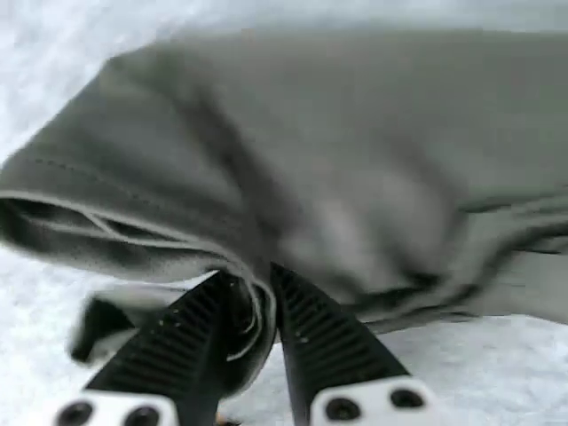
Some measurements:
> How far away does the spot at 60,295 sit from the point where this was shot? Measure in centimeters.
22.4 centimeters
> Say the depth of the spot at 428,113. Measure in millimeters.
157 millimeters
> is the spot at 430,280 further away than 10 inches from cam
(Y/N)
N
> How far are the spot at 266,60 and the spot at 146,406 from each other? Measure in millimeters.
124 millimeters
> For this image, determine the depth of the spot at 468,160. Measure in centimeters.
16.2 centimeters
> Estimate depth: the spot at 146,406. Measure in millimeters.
72 millimeters
